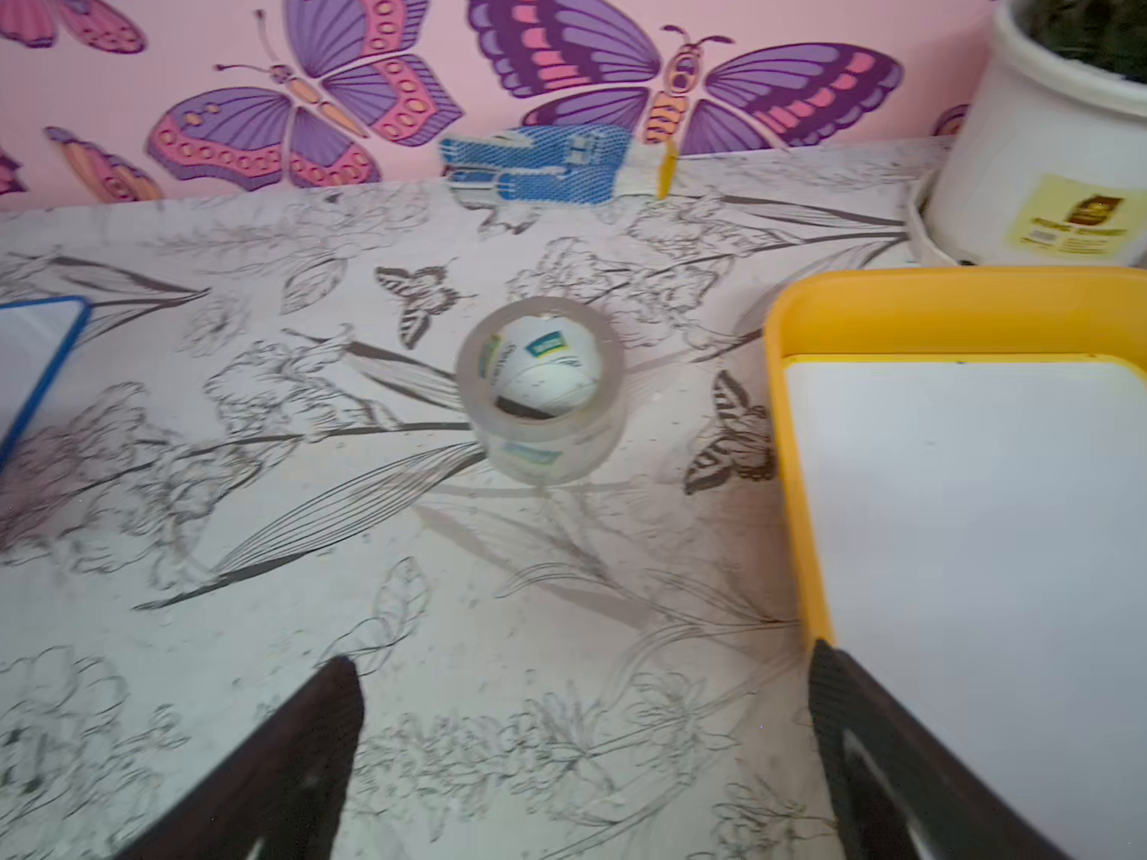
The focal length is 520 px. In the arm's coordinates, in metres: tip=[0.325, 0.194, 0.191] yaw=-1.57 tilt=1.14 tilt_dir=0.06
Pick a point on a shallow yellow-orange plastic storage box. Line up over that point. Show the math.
Shallow yellow-orange plastic storage box: at (979, 311)
Spot straight below the gripper: (631, 773)
Gap right in the picture ~ 0.215 m
Gap up in the picture ~ 0.207 m
Picture right, in the arm's axes = (cos(yaw), sin(yaw)) = (cos(-1.57), sin(-1.57)) = (0.001, -1.000)
Picture up, in the arm's axes = (-sin(yaw), cos(yaw)) = (1.000, 0.001)
Move = gap right * picture right + gap up * picture up = 0.215 * (0.001, -1.000) + 0.207 * (1.000, 0.001) = (0.207, -0.215) m
Goal = tip + move = (0.325, 0.194) + (0.207, -0.215) = (0.532, -0.021) m
Length of the move = sqrt(0.207**2 + (-0.215)**2) = 0.298 m
Lined up before the move (within 0.02 m)? 0.298 >= 0.02, so no
